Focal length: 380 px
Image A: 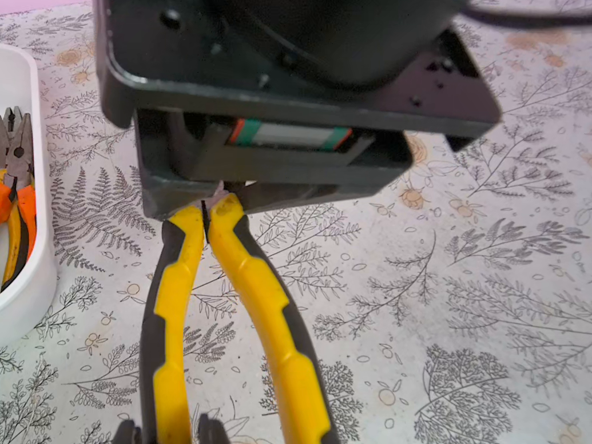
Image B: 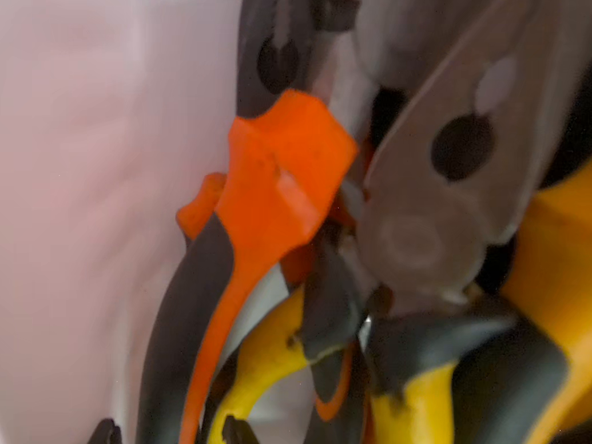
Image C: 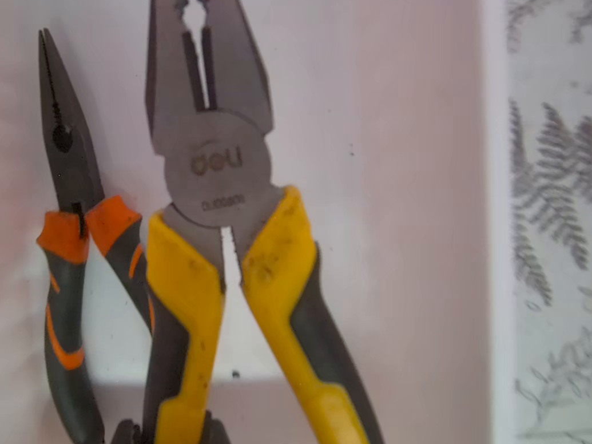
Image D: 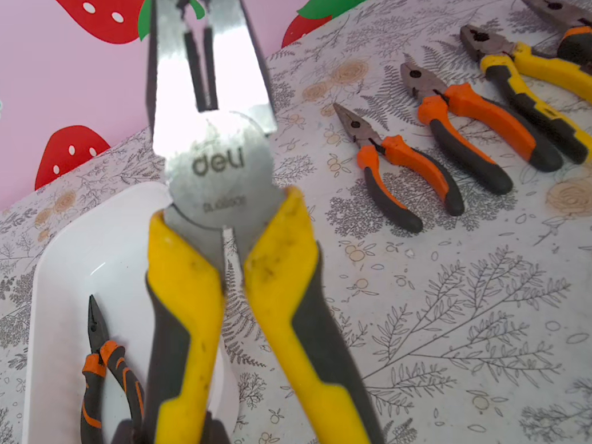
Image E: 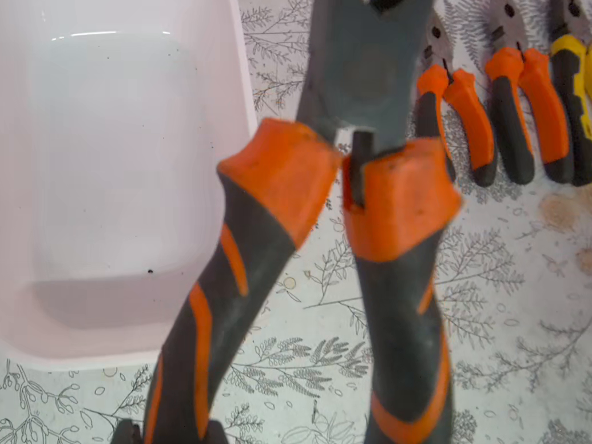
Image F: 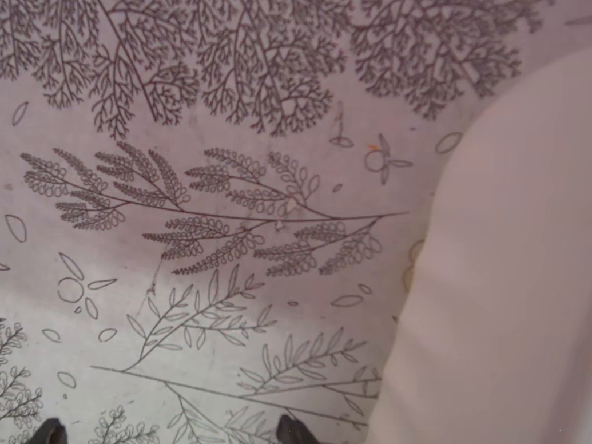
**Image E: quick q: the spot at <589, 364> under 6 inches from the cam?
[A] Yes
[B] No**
B

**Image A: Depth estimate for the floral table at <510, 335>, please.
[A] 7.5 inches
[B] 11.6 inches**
B

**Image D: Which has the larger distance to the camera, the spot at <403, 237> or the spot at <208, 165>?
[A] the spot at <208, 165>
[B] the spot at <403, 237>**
B

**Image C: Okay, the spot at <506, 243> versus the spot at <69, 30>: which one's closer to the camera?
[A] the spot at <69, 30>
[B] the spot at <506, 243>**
A

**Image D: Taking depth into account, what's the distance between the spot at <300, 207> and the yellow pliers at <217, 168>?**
0.7 inches

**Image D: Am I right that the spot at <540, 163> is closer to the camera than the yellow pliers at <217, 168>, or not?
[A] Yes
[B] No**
B

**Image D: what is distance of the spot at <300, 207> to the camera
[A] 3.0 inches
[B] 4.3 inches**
A

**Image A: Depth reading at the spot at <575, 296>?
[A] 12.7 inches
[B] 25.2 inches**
A

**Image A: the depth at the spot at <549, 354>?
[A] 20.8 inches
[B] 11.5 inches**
B

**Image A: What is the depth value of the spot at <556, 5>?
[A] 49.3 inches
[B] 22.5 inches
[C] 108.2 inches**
B

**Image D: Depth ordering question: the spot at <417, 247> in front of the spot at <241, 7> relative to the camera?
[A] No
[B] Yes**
A

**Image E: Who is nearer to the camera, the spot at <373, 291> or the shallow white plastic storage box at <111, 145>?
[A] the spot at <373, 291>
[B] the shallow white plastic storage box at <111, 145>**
A

